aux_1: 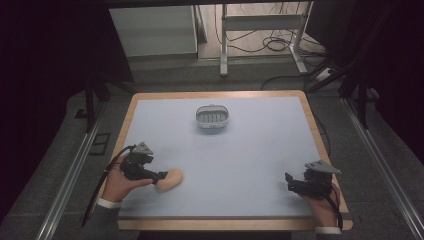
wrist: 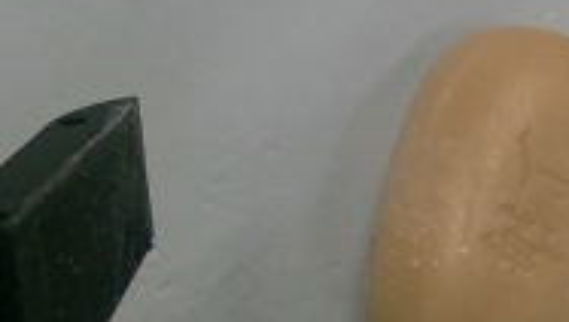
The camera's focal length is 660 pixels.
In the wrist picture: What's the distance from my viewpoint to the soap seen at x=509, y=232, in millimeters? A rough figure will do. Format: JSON {"estimate_mm": 130}
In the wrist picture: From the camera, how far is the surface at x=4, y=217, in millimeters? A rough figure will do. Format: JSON {"estimate_mm": 74}
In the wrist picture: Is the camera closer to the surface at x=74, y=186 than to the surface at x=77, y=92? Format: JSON {"estimate": true}
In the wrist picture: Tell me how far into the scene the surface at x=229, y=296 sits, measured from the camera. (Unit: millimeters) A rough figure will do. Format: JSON {"estimate_mm": 157}
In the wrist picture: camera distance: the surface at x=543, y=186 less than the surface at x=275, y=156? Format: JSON {"estimate": true}
